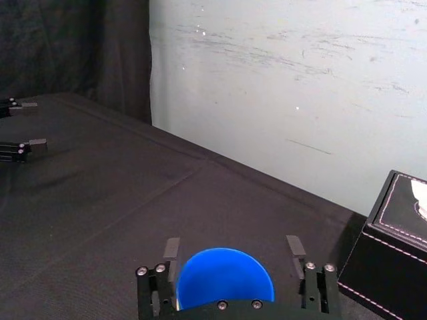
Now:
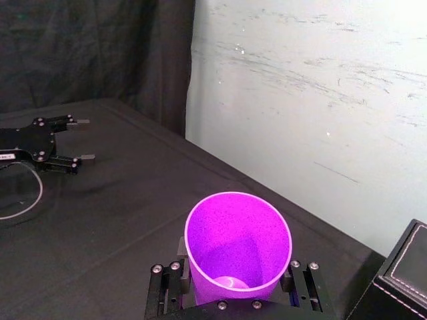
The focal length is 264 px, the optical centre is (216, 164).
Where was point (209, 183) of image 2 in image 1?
[180, 165]
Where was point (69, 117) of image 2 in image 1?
[11, 100]
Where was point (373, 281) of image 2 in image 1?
[362, 231]
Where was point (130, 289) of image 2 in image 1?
[99, 281]
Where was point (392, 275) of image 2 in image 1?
[381, 222]
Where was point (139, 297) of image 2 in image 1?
[110, 288]
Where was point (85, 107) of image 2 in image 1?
[37, 102]
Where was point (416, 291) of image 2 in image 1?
[406, 233]
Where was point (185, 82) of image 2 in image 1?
[146, 69]
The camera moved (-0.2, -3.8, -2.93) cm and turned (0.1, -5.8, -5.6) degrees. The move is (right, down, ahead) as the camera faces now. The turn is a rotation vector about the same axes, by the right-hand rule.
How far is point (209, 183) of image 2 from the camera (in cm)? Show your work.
In image 1: (180, 165)
Lens distortion: small
Without the rotation = (180, 165) rotated by (-0.1, 5.8, 5.6) degrees = (207, 163)
Shift in y = 163 − 183 = -20 px
Pixels from centre = 163 − 164 = -1 px
Depth = (focal length × move down − pixels from centre × move ahead) / shift = (264 × (-3.8) − (-1) × (-2.93)) / (-20) = (-1003.2 − 2.93) / (-20) = -1006.13 / (-20) = 50.3 cm
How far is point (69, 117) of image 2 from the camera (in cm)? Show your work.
In image 1: (11, 100)
Lens distortion: small
Without the rotation = (11, 100) rotated by (-0.1, 5.8, 5.6) degrees = (57, 88)
Shift in y = 88 − 117 = -29 px
Pixels from centre = 88 − 164 = -76 px
Depth = (focal length × move down − pixels from centre × move ahead) / shift = (264 × (-3.8) − (-76) × (-2.93)) / (-29) = (-1003.2 − 222.68) / (-29) = -1225.88 / (-29) = 42.3 cm
